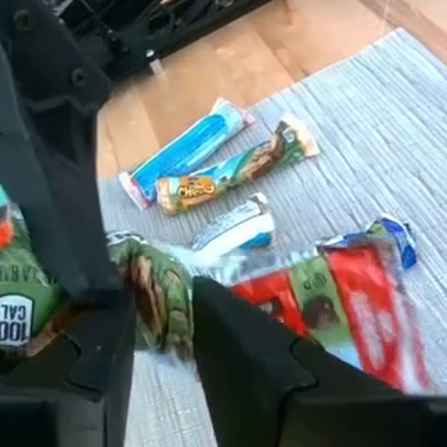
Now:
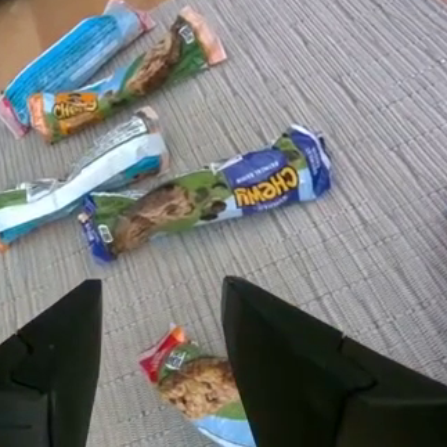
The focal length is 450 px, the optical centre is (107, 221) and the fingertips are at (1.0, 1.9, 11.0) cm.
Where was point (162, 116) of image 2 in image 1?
[269, 199]
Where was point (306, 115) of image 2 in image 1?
[391, 202]
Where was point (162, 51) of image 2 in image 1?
[269, 149]
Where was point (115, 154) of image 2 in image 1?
[236, 231]
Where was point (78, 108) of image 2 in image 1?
[198, 190]
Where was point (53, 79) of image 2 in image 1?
[174, 165]
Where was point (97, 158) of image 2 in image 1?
[221, 233]
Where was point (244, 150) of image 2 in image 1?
[340, 229]
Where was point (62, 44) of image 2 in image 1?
[183, 139]
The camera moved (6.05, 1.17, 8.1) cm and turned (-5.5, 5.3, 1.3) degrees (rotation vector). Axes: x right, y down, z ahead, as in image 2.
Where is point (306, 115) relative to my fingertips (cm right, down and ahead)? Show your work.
Match in image 1: (391, 202)
Lens distortion: small
Without the rotation = (391, 202) rotated by (5.5, -5.3, -1.3) degrees = (337, 155)
Shift in y = 155 - 115 = 40 px
Pixels from centre = 155 - 221 = -66 px
Depth = (focal length * move down - pixels from centre * move ahead) / shift = (450 * 1.17 - (-66) * 8.1) / 40 = (526.5 - (-534.6)) / 40 = 1061.1 / 40 = 26.5 cm
Right of the camera = (x - centre x) * depth / focal length = (306 - 107) * 26.5 / 450 = 11.7 cm
Down from the camera = (y - centre y) * depth / focal length = (115 - 221) * 26.5 / 450 = -6.2 cm
Offset = (right, down, depth) - fingertips = (11.7, -6.2, 26.5) - (1.0, 1.9, 11.0) = (10.7, -8.1, 15.5) cm
Between the fingers? no
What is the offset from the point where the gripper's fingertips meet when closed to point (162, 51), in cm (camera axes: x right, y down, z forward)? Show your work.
Match in image 1: (269, 149)
Lens distortion: small
Without the rotation = (269, 149) rotated by (5.5, -5.3, -1.3) degrees = (224, 103)
Shift in x = 224 - 162 = 62 px
Pixels from centre = 224 - 107 = 117 px
Depth = (focal length * move right - pixels from centre * move ahead) / shift = (450 * 6.05 - 117 * 8.1) / 62 = (2722.5 - 947.7) / 62 = 1774.8 / 62 = 28.6 cm
Right of the camera = (x - centre x) * depth / focal length = (162 - 107) * 28.6 / 450 = 3.5 cm
Down from the camera = (y - centre y) * depth / focal length = (51 - 221) * 28.6 / 450 = -10.8 cm
Offset = (right, down, depth) - fingertips = (3.5, -10.8, 28.6) - (1.0, 1.9, 11.0) = (2.5, -12.7, 17.6) cm
Between the fingers? no
